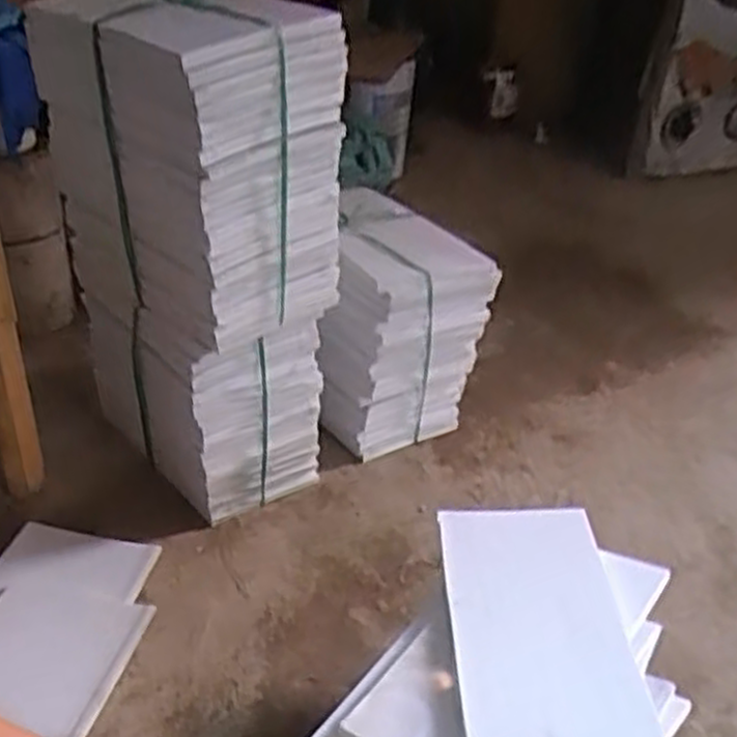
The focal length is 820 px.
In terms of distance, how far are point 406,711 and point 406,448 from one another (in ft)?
1.789

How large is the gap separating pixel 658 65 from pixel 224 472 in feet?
4.979

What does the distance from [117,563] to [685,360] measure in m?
0.919

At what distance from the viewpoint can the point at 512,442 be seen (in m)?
1.128

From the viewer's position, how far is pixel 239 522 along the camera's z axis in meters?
0.938

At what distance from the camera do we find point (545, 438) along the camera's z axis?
1.141 metres

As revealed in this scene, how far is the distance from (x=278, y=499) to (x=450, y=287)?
30.9 centimetres

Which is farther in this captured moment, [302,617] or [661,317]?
[661,317]

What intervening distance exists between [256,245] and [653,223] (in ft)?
3.812

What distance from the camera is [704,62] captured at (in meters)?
2.012

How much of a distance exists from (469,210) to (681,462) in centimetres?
80.5

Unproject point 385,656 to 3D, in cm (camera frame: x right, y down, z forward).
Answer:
(1.3, 22.3, 61.4)

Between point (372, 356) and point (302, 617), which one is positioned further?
point (372, 356)

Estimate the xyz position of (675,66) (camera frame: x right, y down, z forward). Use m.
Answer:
(0.601, -0.579, 2.018)

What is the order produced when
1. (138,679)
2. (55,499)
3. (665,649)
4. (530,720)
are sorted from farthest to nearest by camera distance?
(55,499) > (665,649) > (138,679) > (530,720)

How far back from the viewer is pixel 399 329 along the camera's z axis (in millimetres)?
985

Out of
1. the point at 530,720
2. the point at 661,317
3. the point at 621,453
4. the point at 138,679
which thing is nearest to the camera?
the point at 530,720

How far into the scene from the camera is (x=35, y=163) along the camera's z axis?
3.846 feet

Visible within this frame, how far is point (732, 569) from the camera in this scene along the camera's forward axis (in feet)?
3.080

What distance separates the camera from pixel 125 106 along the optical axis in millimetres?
770

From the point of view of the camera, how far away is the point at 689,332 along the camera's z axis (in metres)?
1.413

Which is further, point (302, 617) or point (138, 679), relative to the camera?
point (302, 617)

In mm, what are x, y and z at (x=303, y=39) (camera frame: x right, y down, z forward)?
(-62, -256, 749)
